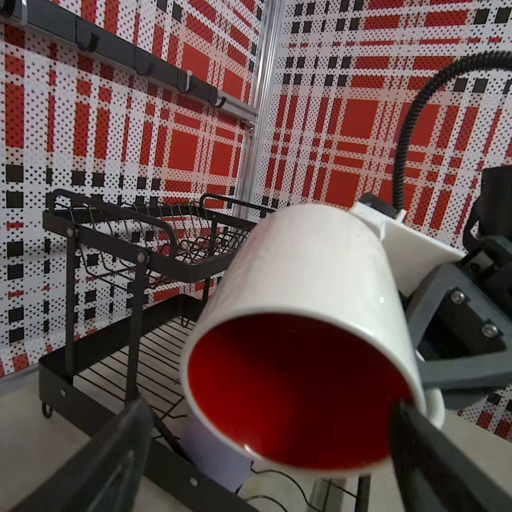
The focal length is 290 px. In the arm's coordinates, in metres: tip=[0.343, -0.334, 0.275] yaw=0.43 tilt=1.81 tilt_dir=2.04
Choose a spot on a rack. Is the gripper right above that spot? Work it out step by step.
Rack: at (101, 241)
Spot straight below the gripper: (268, 415)
Offset right in the picture ≈ -0.168 m
Offset up in the picture ≈ 0.202 m
Picture right, in the arm's axes = (cos(yaw), sin(yaw)) = (cos(0.43), sin(0.43)) = (0.909, 0.417)
Picture up, in the arm's axes = (-sin(yaw), cos(yaw)) = (-0.417, 0.909)
Move = offset right × picture right + offset up × picture up = -0.168 × (0.909, 0.417) + 0.202 × (-0.417, 0.909) = (-0.237, 0.114) m
Target = tip + move = (0.343, -0.334) + (-0.237, 0.114) = (0.106, -0.220) m
Length of the move = √((-0.237)² + 0.114²) = 0.263 m
Lined up (within 0.02 m)? 0.263 ≥ 0.02, so no
